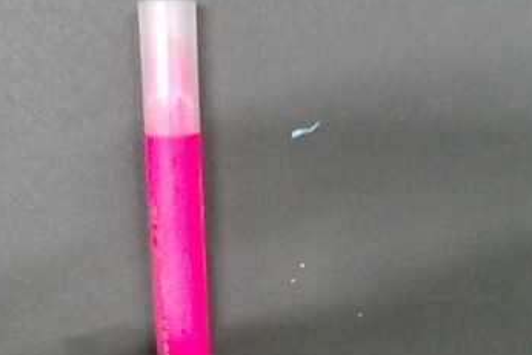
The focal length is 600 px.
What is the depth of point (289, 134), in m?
0.18
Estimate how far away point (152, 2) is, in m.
0.16
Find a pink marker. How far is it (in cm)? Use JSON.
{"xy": [166, 19], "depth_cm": 16.0}
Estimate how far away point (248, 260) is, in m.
0.18
